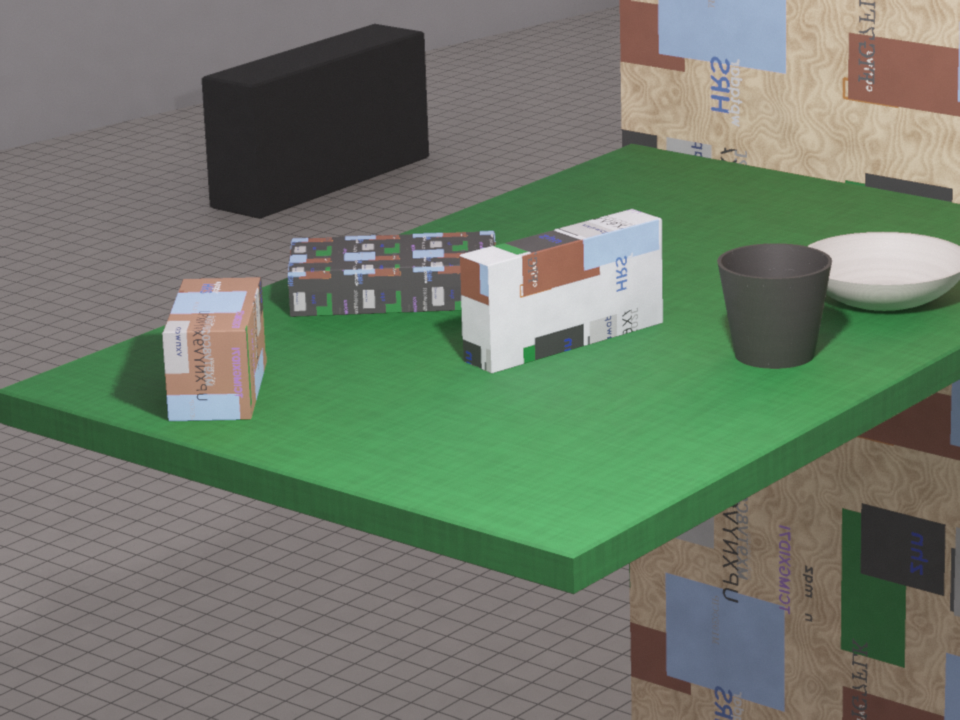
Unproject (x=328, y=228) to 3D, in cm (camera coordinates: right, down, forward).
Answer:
(-26.7, -23.2, 535.9)

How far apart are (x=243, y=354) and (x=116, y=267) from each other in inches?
114.84

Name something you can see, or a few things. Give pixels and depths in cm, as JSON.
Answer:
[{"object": "bowl", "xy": [889, 269], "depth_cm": 258.8}]

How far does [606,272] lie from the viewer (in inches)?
96.58

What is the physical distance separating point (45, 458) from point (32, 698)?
78.7cm

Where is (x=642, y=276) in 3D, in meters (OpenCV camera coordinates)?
(0.133, -0.068, 2.479)

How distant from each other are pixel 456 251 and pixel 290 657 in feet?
4.055

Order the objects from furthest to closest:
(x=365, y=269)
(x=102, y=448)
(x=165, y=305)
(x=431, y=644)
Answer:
1. (x=165, y=305)
2. (x=431, y=644)
3. (x=365, y=269)
4. (x=102, y=448)

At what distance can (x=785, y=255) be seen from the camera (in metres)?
2.437

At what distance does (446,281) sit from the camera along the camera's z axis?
254.4 cm

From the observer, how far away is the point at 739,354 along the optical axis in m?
2.408

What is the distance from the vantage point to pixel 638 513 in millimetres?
2127

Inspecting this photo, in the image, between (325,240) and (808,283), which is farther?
(325,240)

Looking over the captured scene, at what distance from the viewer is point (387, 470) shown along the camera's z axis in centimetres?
221.9

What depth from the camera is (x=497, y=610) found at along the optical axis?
3.814m

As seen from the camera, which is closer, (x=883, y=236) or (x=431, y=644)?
(x=883, y=236)

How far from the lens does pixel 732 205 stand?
281.1cm

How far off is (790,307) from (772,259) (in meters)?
0.081
